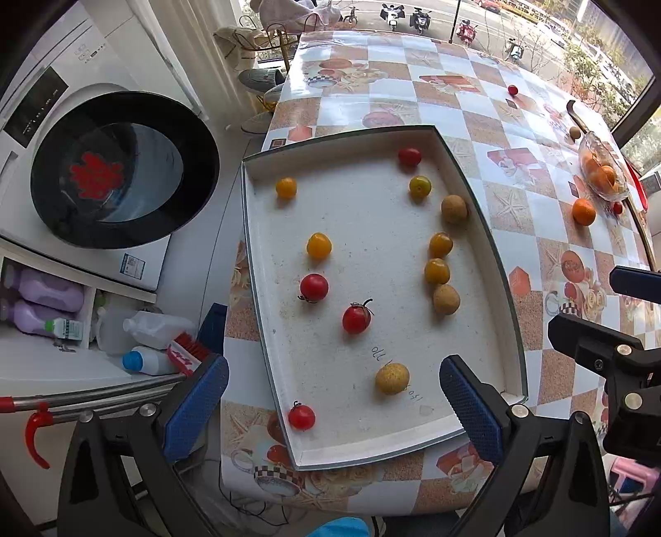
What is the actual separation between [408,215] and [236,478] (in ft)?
1.046

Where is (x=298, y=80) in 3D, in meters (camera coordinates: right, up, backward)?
(-0.053, 0.310, -0.300)

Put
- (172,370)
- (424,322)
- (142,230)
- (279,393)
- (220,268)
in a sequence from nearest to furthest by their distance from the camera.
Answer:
(279,393)
(424,322)
(142,230)
(172,370)
(220,268)

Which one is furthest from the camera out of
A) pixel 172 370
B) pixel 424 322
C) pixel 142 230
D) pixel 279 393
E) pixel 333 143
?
pixel 172 370

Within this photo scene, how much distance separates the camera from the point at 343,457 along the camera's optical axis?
17.1cm

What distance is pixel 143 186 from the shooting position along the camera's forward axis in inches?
21.88

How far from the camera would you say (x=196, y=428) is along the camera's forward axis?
73 mm

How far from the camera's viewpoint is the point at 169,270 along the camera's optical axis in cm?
83.9

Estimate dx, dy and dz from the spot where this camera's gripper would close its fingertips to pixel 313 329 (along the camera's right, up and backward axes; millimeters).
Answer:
(-17, -6, -86)

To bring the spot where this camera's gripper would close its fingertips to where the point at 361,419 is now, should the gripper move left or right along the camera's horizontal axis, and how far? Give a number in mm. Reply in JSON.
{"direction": "right", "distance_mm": 25}

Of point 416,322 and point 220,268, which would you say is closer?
point 416,322

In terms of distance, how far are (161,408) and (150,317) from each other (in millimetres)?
761

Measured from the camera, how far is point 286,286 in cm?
22.7

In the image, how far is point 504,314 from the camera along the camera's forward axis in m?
0.191

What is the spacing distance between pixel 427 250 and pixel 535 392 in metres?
0.197

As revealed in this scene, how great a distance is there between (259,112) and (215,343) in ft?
3.140

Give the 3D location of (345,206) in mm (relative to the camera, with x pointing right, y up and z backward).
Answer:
(12, 74, -240)

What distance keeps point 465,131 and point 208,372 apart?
1.200 feet

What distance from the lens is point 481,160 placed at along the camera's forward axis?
24.8 cm

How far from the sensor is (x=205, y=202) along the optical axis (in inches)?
22.76

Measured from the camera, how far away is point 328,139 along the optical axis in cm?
22.9

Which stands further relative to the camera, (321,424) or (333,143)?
(333,143)

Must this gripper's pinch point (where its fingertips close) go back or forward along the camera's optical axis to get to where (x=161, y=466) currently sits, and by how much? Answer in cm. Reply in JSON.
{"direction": "back", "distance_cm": 8.9}

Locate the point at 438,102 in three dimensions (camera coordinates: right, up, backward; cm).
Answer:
(15.0, 25.5, -27.2)

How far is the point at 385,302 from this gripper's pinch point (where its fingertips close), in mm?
99

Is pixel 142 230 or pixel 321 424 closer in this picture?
pixel 321 424

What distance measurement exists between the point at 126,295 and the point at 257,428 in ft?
2.644
